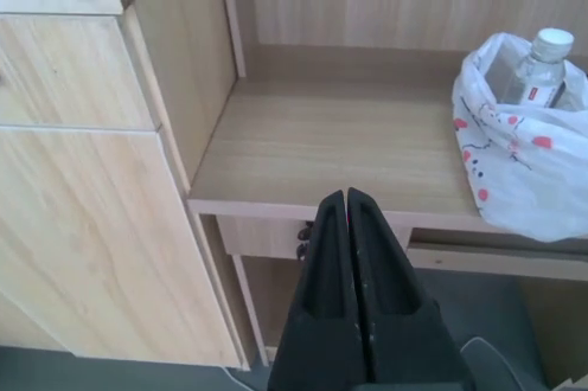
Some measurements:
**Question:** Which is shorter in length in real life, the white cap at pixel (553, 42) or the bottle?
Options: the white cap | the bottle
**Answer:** the white cap

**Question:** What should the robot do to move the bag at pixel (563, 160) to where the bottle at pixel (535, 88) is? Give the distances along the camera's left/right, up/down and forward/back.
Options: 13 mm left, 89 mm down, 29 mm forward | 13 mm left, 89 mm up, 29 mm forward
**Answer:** 13 mm left, 89 mm up, 29 mm forward

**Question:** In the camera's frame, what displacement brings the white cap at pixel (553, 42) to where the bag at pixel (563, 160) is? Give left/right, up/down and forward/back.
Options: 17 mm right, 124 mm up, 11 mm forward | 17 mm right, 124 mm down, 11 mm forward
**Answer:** 17 mm right, 124 mm down, 11 mm forward

